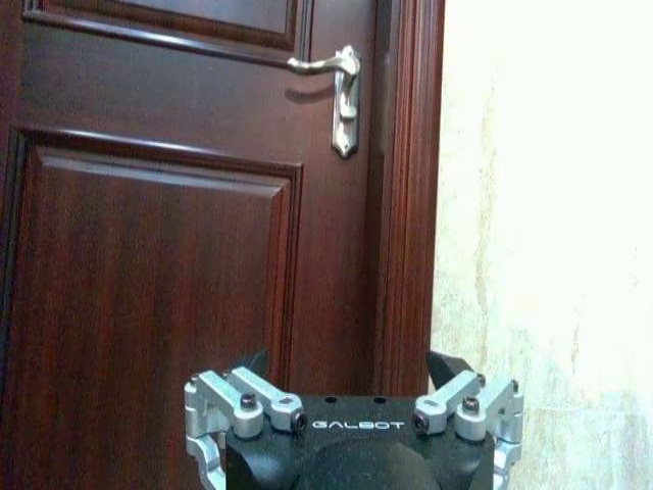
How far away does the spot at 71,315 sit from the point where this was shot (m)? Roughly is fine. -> approx. 0.51 m
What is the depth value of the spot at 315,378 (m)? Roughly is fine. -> approx. 0.56 m
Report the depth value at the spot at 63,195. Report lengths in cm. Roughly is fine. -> approx. 51 cm
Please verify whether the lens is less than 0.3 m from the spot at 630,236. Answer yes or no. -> no
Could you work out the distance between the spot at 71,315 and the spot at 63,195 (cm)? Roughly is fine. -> approx. 14 cm
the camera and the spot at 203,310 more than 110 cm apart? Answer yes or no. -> no
